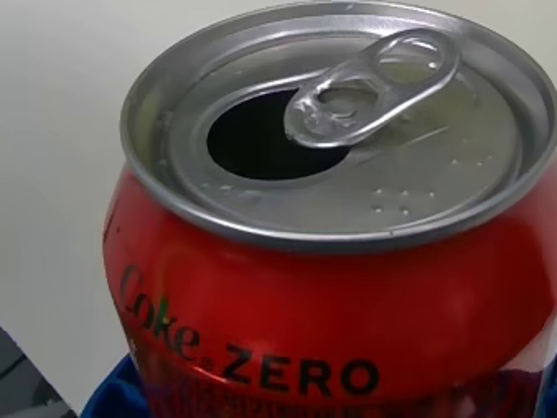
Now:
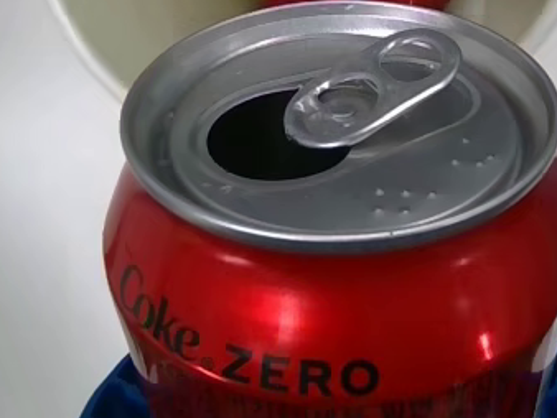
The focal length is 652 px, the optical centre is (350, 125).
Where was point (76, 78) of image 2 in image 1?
out of view
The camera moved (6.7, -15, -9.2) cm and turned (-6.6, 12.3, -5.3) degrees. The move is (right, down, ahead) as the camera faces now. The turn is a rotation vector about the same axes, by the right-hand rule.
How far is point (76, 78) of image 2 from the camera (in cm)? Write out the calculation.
In image 1: out of view, so can't triangulate
Depth by eye ≈ 49.6 cm
